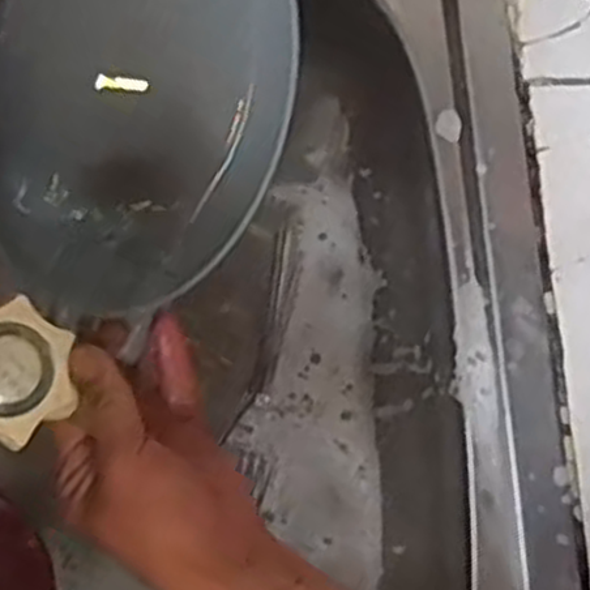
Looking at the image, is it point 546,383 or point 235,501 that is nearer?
point 235,501

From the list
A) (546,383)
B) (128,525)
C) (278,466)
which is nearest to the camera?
(128,525)

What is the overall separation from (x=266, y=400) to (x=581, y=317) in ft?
0.65

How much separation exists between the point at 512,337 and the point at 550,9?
7.18 inches

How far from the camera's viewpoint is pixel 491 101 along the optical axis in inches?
20.47

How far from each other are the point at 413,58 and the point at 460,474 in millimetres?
221

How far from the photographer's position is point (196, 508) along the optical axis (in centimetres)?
42.9

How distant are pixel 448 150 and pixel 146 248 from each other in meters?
0.17

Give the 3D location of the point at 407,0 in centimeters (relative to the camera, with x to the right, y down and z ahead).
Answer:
(6.3, -16.3, 53.4)

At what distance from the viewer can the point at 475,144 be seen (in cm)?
51.7

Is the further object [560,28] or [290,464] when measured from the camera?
[290,464]

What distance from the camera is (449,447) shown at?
52.1 centimetres

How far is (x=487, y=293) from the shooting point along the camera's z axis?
502 mm

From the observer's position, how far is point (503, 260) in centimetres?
50.4

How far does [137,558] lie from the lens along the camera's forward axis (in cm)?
42.8

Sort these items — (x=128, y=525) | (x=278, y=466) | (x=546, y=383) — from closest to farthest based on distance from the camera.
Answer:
(x=128, y=525), (x=546, y=383), (x=278, y=466)

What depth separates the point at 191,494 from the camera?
0.43 metres

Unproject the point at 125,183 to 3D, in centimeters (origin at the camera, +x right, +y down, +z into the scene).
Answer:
(-7.8, -5.2, 45.3)

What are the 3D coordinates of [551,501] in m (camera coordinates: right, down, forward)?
(0.123, 0.098, 0.485)

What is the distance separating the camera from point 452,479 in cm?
51.5

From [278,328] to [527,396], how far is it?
0.18m

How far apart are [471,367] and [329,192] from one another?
17.6 centimetres

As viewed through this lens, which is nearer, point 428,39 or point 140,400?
point 140,400
